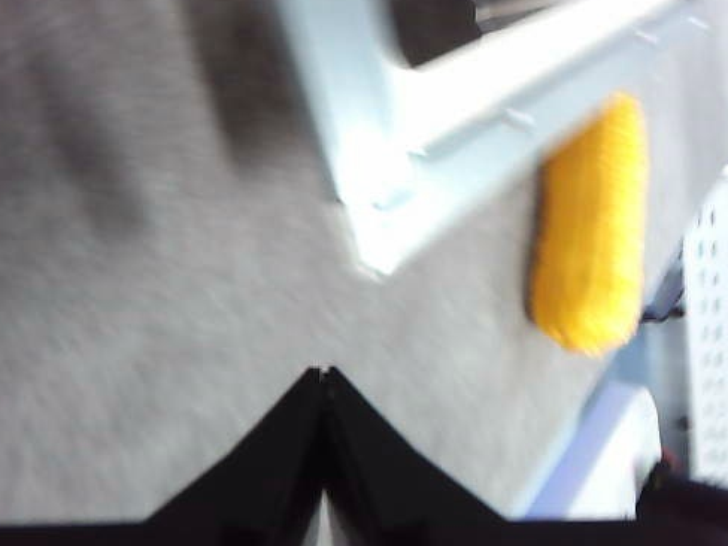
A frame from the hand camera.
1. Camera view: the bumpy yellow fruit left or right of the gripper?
For alignment with the bumpy yellow fruit, the direction of travel is right.
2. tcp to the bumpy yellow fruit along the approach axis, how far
Counting only the direction the gripper points, the bumpy yellow fruit is ahead of the jaw tips by 18.4cm.
